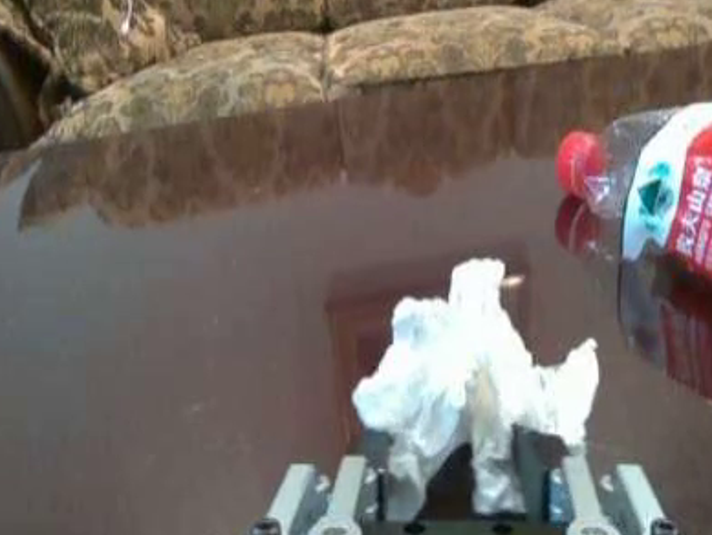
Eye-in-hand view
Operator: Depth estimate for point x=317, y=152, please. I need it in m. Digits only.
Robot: 0.541
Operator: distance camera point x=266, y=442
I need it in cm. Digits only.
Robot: 25.2
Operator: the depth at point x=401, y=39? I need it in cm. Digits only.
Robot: 118.4
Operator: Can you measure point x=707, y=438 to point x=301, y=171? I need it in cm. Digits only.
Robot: 35.9
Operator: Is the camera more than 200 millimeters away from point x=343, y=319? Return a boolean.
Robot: True
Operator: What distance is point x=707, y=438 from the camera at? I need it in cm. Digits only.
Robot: 21.4
